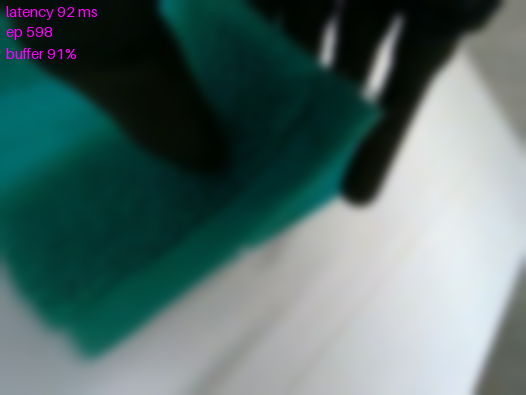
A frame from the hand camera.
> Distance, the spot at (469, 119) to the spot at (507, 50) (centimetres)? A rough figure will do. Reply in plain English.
The distance of the spot at (469, 119) from the spot at (507, 50) is about 14 centimetres.
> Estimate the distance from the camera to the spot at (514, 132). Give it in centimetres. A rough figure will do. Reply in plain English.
The camera is separated from the spot at (514, 132) by 53 centimetres.
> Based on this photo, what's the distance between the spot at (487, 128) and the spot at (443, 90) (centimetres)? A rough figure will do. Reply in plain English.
The segment joining the spot at (487, 128) and the spot at (443, 90) has a length of 10 centimetres.
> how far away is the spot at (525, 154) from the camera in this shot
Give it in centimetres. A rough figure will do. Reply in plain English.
Seen from the camera, the spot at (525, 154) lies at a depth of 53 centimetres.
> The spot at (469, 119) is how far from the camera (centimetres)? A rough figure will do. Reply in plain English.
Along the camera's viewing axis, the spot at (469, 119) is 47 centimetres out.
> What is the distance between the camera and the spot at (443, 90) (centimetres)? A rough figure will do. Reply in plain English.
The camera depth at the spot at (443, 90) is 46 centimetres.
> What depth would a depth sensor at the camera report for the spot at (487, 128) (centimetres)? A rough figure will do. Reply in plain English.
The spot at (487, 128) has a depth from the camera of 49 centimetres.
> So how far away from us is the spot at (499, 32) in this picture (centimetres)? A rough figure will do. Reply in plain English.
Looking through the camera, the spot at (499, 32) is about 49 centimetres away.
